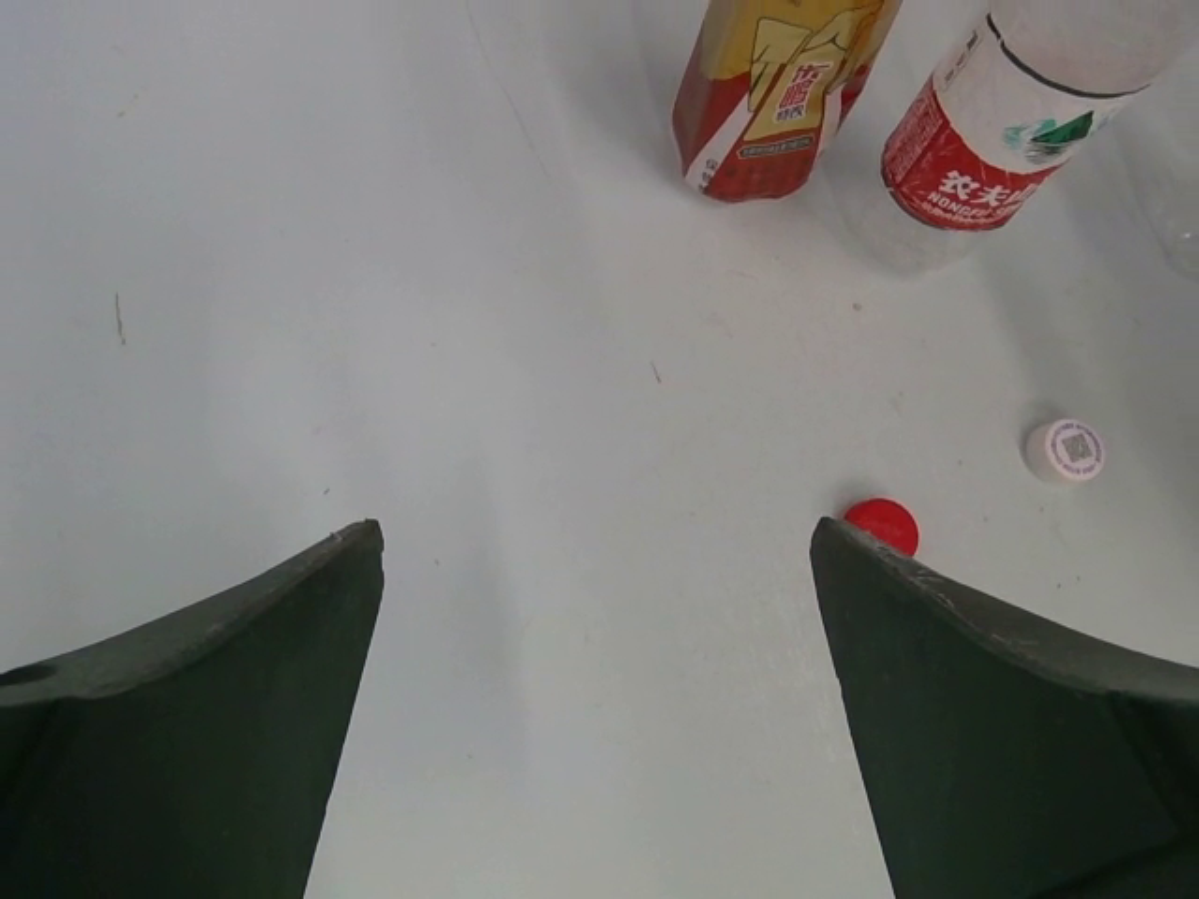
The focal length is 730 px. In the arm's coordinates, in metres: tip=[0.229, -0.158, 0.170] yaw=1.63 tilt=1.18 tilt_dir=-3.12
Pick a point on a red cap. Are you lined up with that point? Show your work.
Red cap: pixel (885, 519)
Where the gripper would land if lowered vertically: (571, 612)
Error right in the image ≈ 0.133 m
Error up in the image ≈ 0.038 m
Image right, in the arm's axes = (cos(yaw), sin(yaw)) = (cos(1.63), sin(1.63)) = (-0.059, 0.998)
Image up, in the arm's axes = (-sin(yaw), cos(yaw)) = (-0.998, -0.059)
Move = error right × image right + error up × image up = 0.133 × (-0.059, 0.998) + 0.038 × (-0.998, -0.059) = (-0.046, 0.130) m
Goal = tip + move = (0.229, -0.158) + (-0.046, 0.130) = (0.183, -0.028) m
Distance to move = √((-0.046)² + 0.130²) = 0.138 m
Lined up (within 0.02 m)? 0.138 ≥ 0.02, so no
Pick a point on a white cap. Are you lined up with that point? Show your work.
White cap: pixel (1063, 450)
Where the gripper would land if lowered vertically: (571, 612)
Error right in the image ≈ 0.221 m
Error up in the image ≈ 0.070 m
Image right, in the arm's axes = (cos(yaw), sin(yaw)) = (cos(1.63), sin(1.63)) = (-0.059, 0.998)
Image up, in the arm's axes = (-sin(yaw), cos(yaw)) = (-0.998, -0.059)
Move = error right × image right + error up × image up = 0.221 × (-0.059, 0.998) + 0.070 × (-0.998, -0.059) = (-0.083, 0.216) m
Goal = tip + move = (0.229, -0.158) + (-0.083, 0.216) = (0.146, 0.058) m
Distance to move = √((-0.083)² + 0.216²) = 0.231 m
Lined up (within 0.02 m)? 0.231 ≥ 0.02, so no
